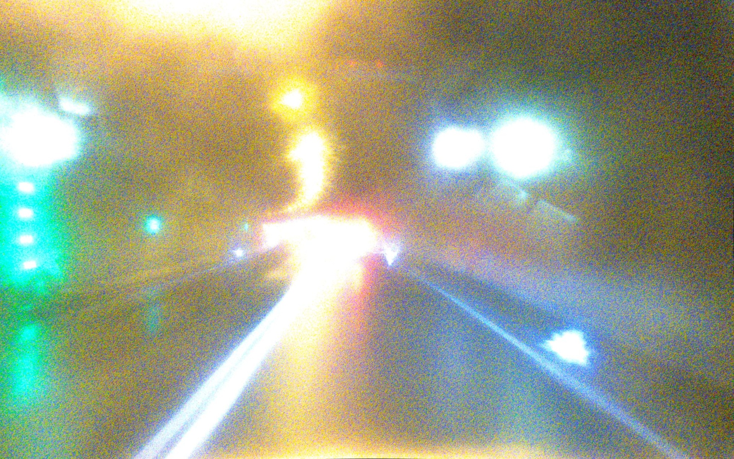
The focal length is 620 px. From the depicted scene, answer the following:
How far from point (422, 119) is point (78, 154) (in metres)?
14.1

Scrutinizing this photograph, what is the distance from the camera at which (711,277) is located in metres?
6.79

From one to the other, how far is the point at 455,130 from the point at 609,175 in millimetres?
10556

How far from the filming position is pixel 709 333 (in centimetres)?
659

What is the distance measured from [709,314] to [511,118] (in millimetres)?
7702

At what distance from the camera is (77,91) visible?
13415 millimetres

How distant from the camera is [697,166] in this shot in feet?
23.5

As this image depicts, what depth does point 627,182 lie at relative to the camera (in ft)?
29.5

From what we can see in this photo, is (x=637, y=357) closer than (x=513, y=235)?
Yes

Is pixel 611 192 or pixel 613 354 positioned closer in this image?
pixel 613 354

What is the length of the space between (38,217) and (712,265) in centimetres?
1229

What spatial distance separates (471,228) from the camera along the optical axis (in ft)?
65.9

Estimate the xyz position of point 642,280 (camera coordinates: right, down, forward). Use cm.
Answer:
(362, 70, 829)

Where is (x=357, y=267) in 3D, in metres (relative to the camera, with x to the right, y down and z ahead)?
(-0.76, 1.87, 29.40)

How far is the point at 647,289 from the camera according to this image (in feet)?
26.9

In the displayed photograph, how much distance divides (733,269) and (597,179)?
4.00 m

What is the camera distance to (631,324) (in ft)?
27.6

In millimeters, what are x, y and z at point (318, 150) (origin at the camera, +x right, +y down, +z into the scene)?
(-2563, -3373, 29177)

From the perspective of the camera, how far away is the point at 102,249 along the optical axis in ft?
52.0

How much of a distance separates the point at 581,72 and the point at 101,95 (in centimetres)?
1106

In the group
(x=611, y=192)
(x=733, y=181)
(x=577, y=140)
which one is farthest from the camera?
(x=577, y=140)

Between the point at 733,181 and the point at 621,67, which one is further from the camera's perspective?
the point at 621,67

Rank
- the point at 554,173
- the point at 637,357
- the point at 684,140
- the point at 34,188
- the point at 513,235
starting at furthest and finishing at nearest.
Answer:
the point at 513,235 > the point at 34,188 > the point at 554,173 > the point at 684,140 > the point at 637,357
